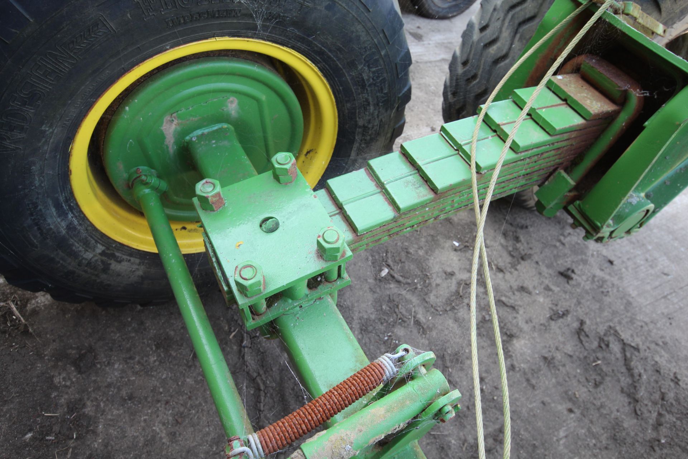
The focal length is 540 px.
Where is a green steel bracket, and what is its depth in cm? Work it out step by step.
Position in the image: (274, 244)
Opposite edges: (254, 176), (293, 308)
Span in the image = √((293 - 254)² + (308 - 176)²) = 138 px
True span ≈ 21.9 cm
Depth = focal length · true span / span in the image = 540 · 21.9 / 138 = 85.7 cm
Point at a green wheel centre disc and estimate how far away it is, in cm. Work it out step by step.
Position in the image: (202, 128)
Opposite edges: (103, 160), (296, 98)
Span in the image = √((296 - 103)² + (160 - 98)²) = 203 px
True span ≈ 41.3 cm
Depth = focal length · true span / span in the image = 540 · 41.3 / 203 = 109.9 cm
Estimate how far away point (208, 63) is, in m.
1.04
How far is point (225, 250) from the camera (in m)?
0.83
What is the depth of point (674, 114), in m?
1.00
